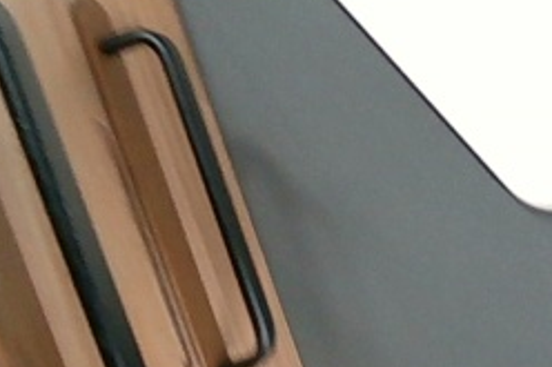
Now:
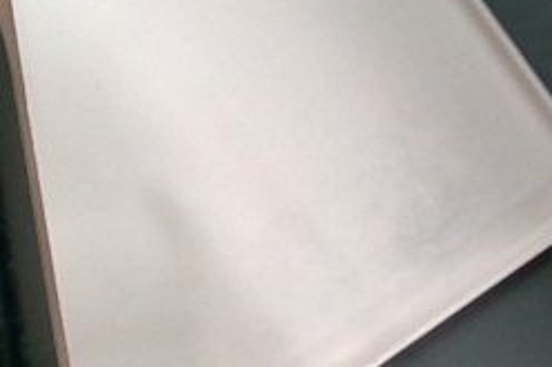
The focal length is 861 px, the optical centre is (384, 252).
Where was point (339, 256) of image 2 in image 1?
out of view
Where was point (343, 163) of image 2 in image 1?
out of view
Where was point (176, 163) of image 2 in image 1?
out of view
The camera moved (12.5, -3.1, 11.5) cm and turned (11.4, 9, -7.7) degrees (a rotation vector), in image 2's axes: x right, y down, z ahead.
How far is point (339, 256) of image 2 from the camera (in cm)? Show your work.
Same point in image 1: out of view, so can't triangulate
Depth by eye ≈ 39.7 cm
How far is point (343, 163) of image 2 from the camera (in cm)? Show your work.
Same point in image 1: out of view, so can't triangulate
Depth by eye ≈ 39.9 cm
